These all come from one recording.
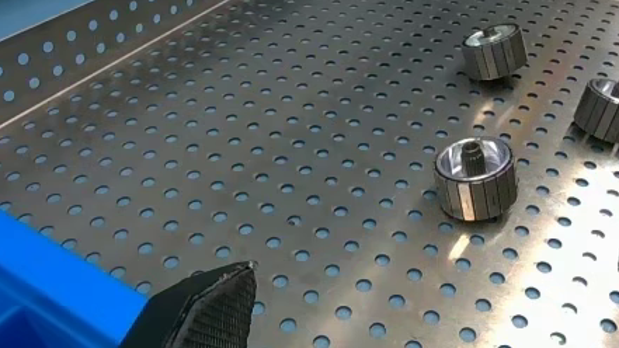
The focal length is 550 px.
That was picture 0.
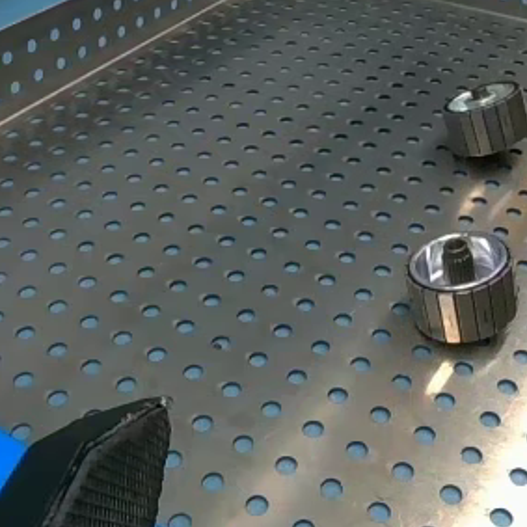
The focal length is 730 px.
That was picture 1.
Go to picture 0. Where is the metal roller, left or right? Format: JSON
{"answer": "right"}
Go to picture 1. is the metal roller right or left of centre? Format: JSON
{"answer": "right"}
